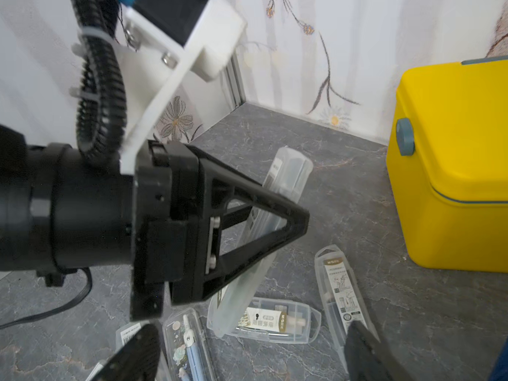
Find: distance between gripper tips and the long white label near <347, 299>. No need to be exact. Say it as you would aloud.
Two hundred forty-six millimetres.

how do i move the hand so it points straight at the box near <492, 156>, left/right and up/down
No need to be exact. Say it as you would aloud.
Right by two hundred twenty-four millimetres, up by sixteen millimetres.

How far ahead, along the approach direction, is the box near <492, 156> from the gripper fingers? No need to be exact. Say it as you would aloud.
One hundred sixty millimetres.

